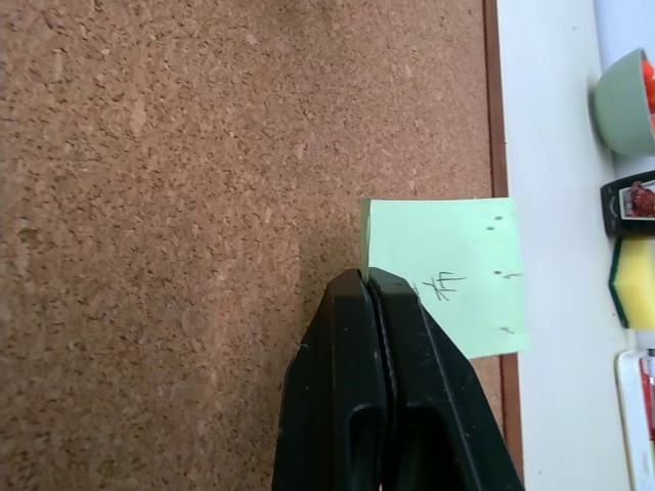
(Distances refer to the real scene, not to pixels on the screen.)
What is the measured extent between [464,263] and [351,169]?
50 mm

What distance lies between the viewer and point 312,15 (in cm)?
13.9

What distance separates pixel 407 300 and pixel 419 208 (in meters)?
0.054

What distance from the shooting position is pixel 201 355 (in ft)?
0.309

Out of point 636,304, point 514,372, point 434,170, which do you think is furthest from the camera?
point 636,304

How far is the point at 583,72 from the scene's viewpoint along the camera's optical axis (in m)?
0.484

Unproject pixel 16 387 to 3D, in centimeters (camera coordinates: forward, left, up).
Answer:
(7.0, 5.4, -2.5)

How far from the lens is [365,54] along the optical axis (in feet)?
0.517

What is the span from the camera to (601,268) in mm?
425

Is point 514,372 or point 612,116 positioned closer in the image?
point 514,372

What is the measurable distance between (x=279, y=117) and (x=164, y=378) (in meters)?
0.079

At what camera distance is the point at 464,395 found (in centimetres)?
6.2

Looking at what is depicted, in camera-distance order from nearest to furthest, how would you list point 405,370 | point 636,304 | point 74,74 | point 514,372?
point 405,370, point 74,74, point 514,372, point 636,304

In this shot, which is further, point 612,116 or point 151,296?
point 612,116

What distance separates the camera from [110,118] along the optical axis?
0.088 metres

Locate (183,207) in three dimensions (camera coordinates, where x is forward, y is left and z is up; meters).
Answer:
(0.097, 0.034, 0.009)

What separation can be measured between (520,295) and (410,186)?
0.196 feet

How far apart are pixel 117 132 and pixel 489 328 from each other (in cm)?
12.4

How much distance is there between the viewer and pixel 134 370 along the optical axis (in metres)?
0.084

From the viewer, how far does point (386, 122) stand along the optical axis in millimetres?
161

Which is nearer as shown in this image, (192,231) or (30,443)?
(30,443)

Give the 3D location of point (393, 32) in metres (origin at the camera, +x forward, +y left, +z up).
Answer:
(0.175, -0.030, 0.093)
